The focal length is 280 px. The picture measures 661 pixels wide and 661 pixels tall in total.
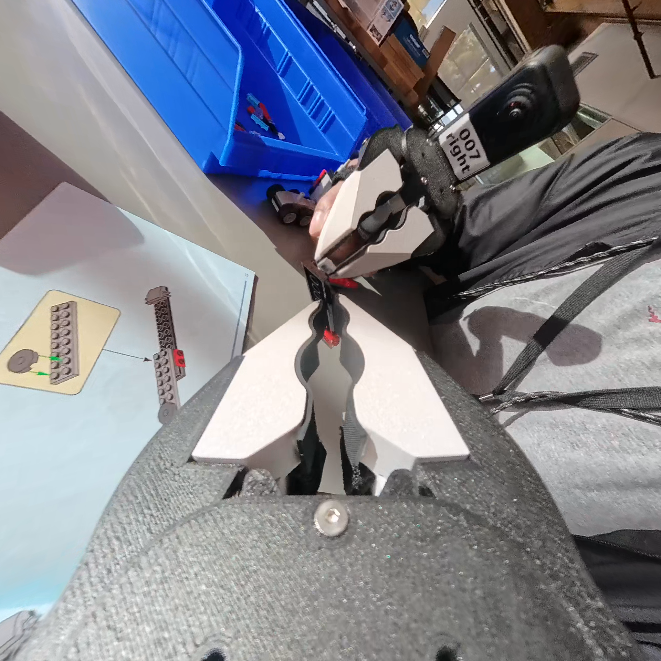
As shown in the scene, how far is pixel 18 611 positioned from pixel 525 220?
1.684 feet

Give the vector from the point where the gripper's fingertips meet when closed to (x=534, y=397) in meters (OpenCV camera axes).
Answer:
(0.196, 0.081, 0.113)

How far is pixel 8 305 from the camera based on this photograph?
0.126 metres

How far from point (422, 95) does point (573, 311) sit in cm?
176.3

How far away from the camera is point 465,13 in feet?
14.667

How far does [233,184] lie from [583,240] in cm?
38.0

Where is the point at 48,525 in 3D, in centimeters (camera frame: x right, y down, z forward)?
(-10.3, 7.1, 10.1)

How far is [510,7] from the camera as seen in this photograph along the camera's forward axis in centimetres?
458.9

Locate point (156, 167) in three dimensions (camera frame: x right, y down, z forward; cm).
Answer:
(-14.1, -13.1, 22.4)

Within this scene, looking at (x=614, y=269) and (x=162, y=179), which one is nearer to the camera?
(x=162, y=179)

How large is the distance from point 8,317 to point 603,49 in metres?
7.526

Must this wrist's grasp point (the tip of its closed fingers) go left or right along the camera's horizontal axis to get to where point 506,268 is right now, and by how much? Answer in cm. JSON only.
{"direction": "right", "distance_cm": 22.3}

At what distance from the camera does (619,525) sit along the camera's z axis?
0.212 metres

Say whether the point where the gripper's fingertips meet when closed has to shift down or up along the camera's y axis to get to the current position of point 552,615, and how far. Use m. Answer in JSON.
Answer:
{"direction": "down", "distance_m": 0.057}

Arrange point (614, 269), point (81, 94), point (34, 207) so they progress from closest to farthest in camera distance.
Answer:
point (34, 207)
point (81, 94)
point (614, 269)

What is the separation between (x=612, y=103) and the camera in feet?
12.939

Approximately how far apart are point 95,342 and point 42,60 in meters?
0.235

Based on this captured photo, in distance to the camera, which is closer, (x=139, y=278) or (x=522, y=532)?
(x=522, y=532)

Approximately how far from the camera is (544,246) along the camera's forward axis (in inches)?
12.83

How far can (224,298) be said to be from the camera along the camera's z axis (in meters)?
0.203

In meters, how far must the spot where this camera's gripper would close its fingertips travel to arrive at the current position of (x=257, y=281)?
0.106

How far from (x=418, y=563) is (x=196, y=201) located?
10.67 inches

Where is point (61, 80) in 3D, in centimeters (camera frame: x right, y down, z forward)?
(-20.1, -18.6, 20.6)

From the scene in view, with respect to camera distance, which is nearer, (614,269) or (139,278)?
(139,278)

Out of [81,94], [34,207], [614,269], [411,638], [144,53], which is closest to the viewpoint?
[411,638]

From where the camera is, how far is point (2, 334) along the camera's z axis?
4.71 inches

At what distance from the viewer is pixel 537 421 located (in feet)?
0.852
